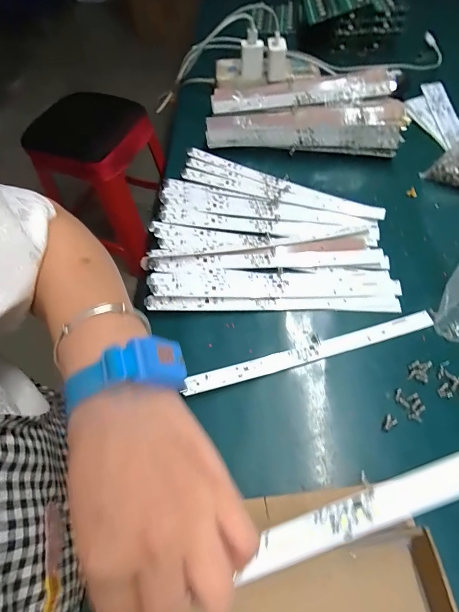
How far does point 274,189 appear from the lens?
0.50m

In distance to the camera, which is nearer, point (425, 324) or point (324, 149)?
point (425, 324)

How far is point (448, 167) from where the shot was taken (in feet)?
1.68

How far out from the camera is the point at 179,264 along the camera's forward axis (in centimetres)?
42.7

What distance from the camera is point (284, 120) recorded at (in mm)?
526

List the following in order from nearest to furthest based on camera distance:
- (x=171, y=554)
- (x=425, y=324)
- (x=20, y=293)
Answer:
(x=171, y=554), (x=20, y=293), (x=425, y=324)

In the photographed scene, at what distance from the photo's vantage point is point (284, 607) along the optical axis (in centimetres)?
26.5

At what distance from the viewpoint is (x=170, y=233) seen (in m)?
0.45

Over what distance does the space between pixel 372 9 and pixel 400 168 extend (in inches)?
16.26

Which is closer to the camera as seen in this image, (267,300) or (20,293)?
(20,293)

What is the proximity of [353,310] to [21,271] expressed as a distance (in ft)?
1.09

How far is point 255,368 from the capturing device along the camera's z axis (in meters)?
0.36

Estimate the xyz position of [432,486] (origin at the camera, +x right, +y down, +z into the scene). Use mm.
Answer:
(118, 105, 207)

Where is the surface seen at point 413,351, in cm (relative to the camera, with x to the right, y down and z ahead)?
(19.7, 4.9, 37.7)

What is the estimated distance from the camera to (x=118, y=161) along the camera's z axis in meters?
1.00

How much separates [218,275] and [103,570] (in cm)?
31.3

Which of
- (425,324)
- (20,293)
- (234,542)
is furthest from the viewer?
(425,324)

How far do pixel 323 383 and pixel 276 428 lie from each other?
0.07 metres

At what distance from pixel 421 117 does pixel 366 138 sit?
162 millimetres

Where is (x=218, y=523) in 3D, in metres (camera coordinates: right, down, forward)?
(-0.005, 0.108, 0.176)

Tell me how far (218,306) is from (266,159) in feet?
0.96

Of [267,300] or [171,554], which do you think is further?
[267,300]

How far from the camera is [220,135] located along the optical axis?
1.772 feet
